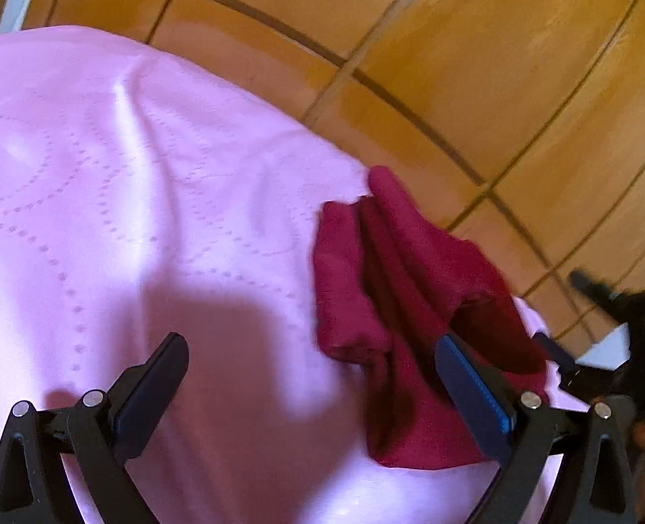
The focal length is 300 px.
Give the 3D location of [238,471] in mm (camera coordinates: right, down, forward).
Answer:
(-35, 90, 105)

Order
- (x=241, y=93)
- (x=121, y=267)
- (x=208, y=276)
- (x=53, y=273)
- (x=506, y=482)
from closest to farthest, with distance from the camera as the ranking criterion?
(x=506, y=482)
(x=53, y=273)
(x=121, y=267)
(x=208, y=276)
(x=241, y=93)

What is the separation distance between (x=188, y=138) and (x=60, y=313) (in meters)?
0.215

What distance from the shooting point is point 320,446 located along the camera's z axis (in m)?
0.137

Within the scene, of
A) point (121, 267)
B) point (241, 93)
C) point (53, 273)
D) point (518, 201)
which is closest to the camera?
point (53, 273)

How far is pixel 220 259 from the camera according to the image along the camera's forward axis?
0.597 ft

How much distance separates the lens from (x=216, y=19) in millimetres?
381

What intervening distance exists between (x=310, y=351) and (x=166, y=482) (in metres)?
0.114

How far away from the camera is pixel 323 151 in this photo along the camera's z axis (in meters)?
0.427

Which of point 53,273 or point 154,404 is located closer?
point 154,404

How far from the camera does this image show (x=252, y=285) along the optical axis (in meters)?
0.186

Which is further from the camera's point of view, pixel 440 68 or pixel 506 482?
pixel 440 68

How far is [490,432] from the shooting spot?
6.6cm

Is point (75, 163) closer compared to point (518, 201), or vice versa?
point (75, 163)

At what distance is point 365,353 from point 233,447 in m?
0.098

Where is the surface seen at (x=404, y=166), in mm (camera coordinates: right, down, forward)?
(160, -185, 559)

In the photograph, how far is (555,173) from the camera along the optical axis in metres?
0.535

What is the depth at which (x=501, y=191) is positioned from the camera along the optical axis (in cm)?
57.7

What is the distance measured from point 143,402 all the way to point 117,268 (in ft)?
0.289

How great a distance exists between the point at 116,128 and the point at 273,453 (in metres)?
0.257

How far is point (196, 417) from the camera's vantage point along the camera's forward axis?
111mm

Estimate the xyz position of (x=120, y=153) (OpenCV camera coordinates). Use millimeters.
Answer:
(-148, -80, 178)

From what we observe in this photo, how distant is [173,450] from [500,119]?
665 millimetres
